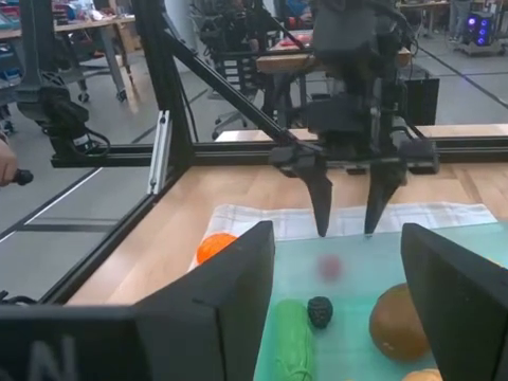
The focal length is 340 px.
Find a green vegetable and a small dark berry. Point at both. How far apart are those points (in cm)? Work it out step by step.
Green vegetable: pixel (294, 331), depth ≈ 27.6 cm
Small dark berry: pixel (320, 306), depth ≈ 30.6 cm
Gap in the image plane ≈ 2.4 cm
Depth gap = 30.6 - 27.6 = 3.0 cm
Total distance = √(gap in the image plane² + depth gap²) = √(2.4² + 3.0²) = 3.8 cm
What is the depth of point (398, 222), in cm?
44.4
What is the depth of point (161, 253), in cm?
42.7
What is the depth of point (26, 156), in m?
3.22
